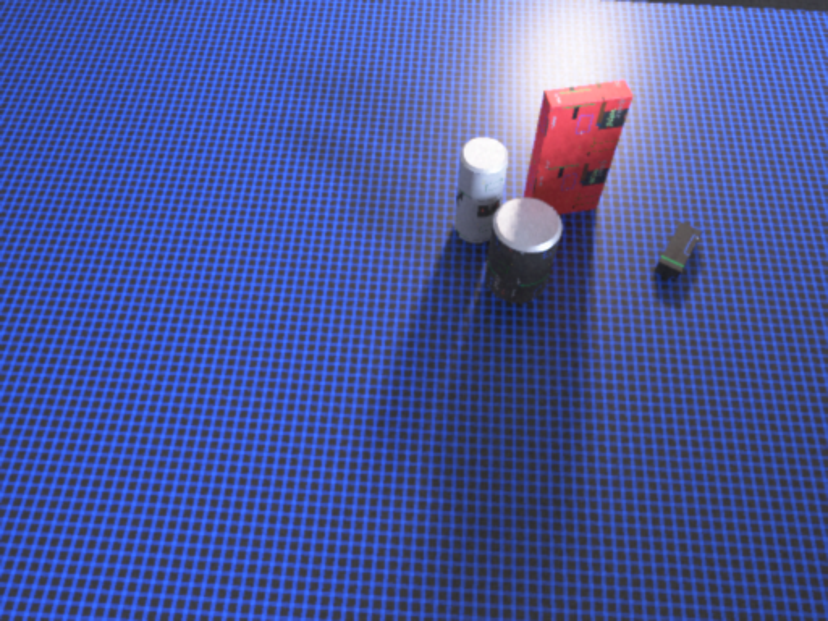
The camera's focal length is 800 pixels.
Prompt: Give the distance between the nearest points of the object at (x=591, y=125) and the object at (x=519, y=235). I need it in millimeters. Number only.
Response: 55

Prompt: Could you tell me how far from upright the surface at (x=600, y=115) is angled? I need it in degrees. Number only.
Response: 0

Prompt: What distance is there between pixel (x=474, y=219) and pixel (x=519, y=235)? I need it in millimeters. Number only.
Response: 99

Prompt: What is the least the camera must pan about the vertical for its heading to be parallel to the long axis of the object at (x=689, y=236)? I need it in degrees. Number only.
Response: 31

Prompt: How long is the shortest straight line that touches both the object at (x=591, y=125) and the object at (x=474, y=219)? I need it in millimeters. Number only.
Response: 41

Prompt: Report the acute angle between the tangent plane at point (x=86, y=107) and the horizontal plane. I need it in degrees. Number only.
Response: 0

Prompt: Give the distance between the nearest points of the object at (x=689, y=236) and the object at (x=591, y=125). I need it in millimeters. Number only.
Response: 99

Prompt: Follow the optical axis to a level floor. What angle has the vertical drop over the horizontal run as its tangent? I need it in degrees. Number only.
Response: 58

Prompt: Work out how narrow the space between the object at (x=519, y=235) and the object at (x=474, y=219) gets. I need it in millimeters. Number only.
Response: 25

